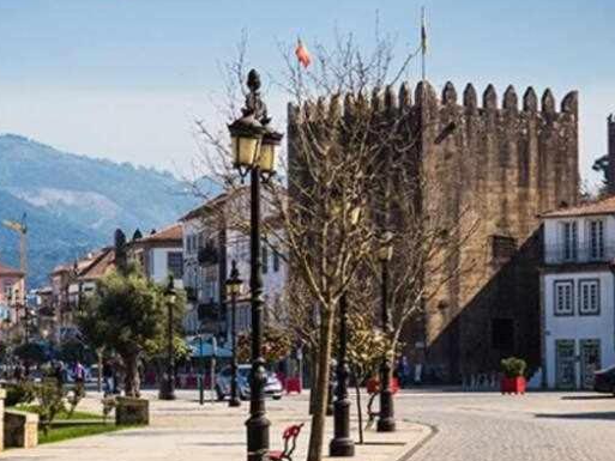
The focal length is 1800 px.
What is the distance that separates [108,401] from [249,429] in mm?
26663

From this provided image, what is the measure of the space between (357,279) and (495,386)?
19244mm

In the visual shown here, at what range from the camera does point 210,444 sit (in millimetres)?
36062

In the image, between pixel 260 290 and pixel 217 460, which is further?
pixel 217 460

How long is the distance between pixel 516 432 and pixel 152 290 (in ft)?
125

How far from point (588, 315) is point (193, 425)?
37760mm

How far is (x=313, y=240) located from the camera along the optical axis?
1932 inches

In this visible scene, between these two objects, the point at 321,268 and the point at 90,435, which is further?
the point at 90,435

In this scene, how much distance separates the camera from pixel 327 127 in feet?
116

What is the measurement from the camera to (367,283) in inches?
2454

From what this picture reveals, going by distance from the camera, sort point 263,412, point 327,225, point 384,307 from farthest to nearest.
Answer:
1. point 384,307
2. point 327,225
3. point 263,412

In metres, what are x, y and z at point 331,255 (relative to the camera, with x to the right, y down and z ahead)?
(0.46, 0.48, 34.56)

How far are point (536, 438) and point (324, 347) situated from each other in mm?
8968

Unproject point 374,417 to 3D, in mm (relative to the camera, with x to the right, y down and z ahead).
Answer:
(1680, 4687, 45181)

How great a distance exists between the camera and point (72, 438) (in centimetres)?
3939

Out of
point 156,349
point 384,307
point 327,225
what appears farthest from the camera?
point 156,349

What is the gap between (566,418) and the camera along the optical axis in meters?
46.0

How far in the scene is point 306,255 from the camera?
30323 millimetres

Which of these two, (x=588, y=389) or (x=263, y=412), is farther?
(x=588, y=389)

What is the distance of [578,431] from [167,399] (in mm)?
35631

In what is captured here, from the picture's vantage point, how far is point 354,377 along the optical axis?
5485 cm

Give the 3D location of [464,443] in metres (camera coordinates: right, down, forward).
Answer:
(2.96, 4.03, 34.13)

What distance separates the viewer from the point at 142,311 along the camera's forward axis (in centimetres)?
7354
